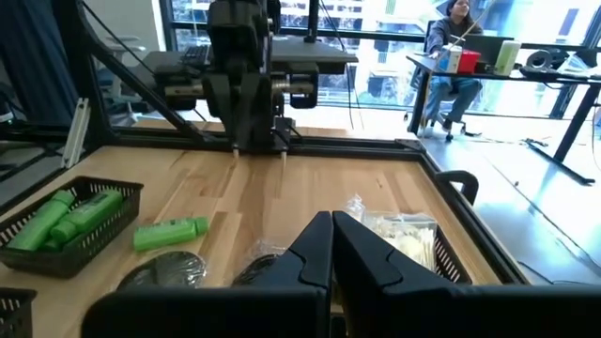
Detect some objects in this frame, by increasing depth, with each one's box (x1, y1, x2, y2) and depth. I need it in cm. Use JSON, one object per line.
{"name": "black plastic basket", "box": [0, 177, 144, 278], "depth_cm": 35.5}
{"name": "black plastic basket", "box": [435, 227, 472, 284], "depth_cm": 36.4}
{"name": "green bottle", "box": [8, 191, 75, 251], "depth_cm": 37.0}
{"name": "clear plastic bag", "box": [347, 195, 438, 271], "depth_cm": 37.3}
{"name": "green bottle", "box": [39, 238, 61, 253], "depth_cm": 37.6}
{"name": "clear plastic bag", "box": [117, 252, 207, 290], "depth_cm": 37.9}
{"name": "green bottle", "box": [50, 190, 123, 244], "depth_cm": 40.1}
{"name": "clear plastic bag", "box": [231, 240, 286, 286], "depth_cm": 41.7}
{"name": "green bottle", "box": [133, 218, 208, 252], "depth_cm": 41.9}
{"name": "red box", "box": [457, 50, 481, 74], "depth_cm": 207.1}
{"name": "black laptop", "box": [462, 35, 514, 66], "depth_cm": 213.0}
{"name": "black keyboard", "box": [519, 66, 561, 82], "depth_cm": 215.4}
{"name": "black desk", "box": [408, 55, 601, 184], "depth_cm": 227.0}
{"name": "clear plastic bag", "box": [558, 53, 601, 76], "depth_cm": 230.0}

